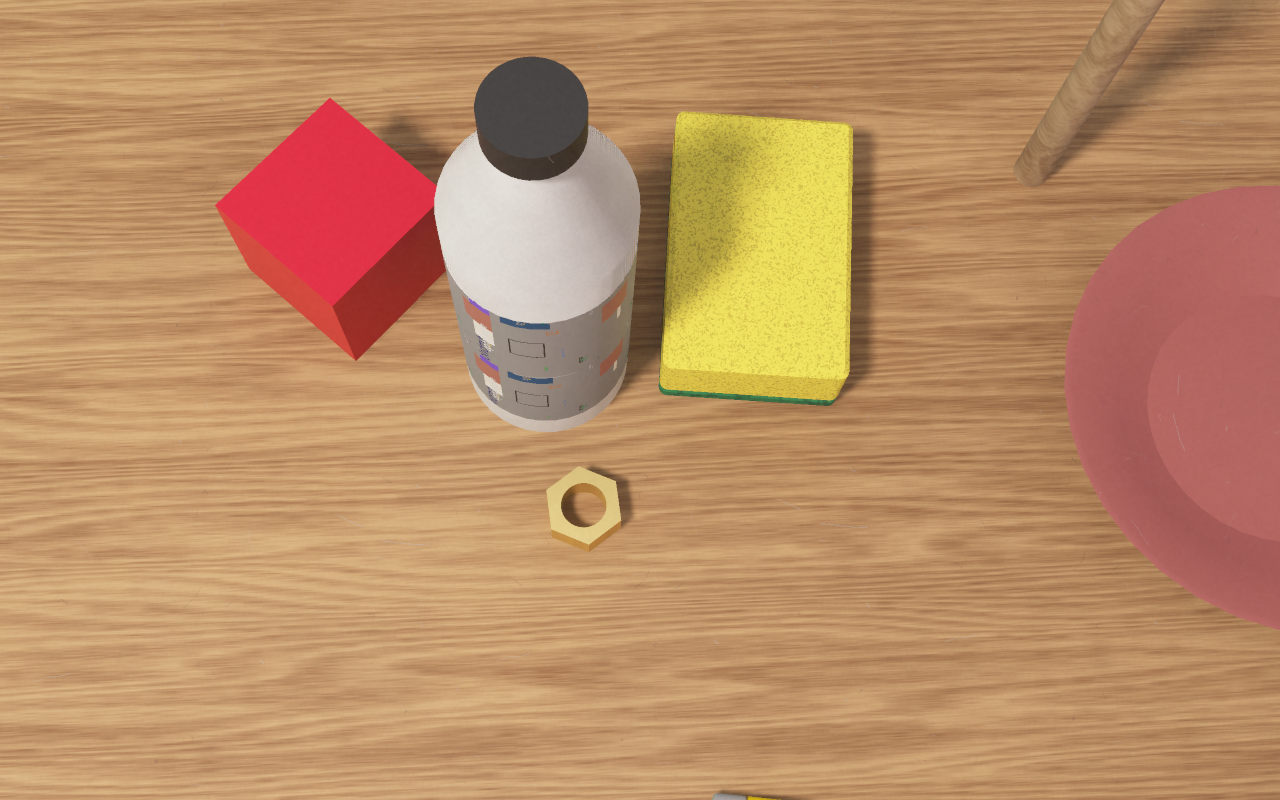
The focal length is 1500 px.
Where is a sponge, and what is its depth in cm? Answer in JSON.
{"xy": [758, 259], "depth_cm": 55.6}
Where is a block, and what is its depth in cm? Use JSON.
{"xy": [338, 228], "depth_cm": 52.8}
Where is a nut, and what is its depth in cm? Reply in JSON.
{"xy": [588, 485], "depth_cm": 55.1}
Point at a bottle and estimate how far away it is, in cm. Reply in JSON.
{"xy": [540, 248], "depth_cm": 42.4}
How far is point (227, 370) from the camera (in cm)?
57.1
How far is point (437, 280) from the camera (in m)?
0.585
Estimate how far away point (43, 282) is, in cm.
57.9
